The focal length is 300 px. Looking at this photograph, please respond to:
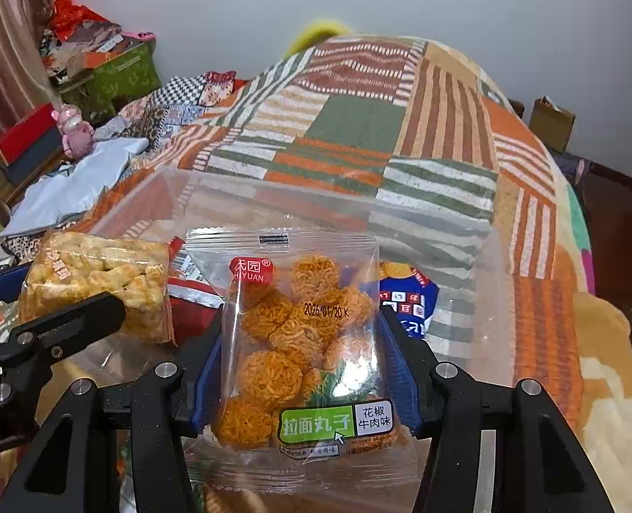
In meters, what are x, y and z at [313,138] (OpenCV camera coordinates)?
(-0.003, -0.141, 0.342)

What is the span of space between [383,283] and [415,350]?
0.083m

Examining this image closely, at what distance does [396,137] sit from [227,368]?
326mm

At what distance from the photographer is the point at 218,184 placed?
310 mm

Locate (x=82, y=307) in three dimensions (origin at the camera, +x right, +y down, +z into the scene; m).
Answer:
(-0.089, 0.021, 0.089)

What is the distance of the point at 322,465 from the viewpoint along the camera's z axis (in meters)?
0.078

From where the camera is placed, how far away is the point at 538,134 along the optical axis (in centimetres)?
97.0

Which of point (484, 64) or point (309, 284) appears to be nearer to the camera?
point (309, 284)

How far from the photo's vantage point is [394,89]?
0.374 m

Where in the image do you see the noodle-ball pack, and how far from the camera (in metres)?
(307, 349), 0.096 metres

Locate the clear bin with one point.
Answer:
(433, 217)

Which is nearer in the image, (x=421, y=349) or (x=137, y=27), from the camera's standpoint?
(x=421, y=349)

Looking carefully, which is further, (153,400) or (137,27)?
(137,27)

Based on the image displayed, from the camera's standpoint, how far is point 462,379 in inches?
2.86

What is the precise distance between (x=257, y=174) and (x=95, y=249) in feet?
0.707

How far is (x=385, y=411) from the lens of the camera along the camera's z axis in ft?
0.269

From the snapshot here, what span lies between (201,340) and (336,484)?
2.63 inches

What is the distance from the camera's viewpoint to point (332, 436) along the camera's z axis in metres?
0.078

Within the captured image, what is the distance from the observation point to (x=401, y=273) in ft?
0.578
